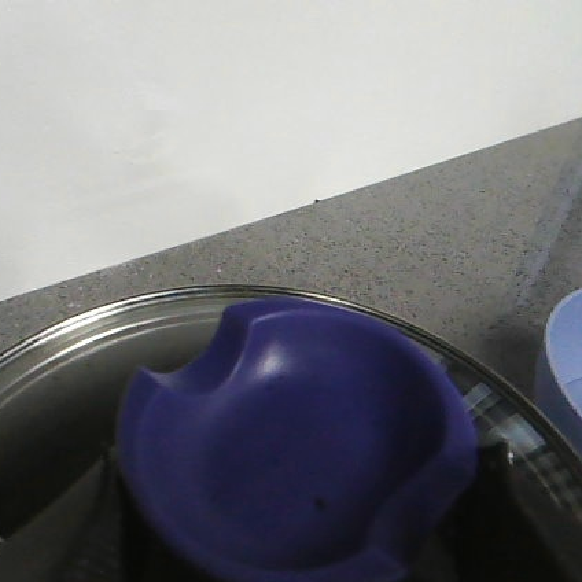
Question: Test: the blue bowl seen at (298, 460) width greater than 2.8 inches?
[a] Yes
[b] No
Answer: [b] No

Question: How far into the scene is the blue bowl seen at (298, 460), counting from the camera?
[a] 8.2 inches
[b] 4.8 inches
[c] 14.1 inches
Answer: [b] 4.8 inches

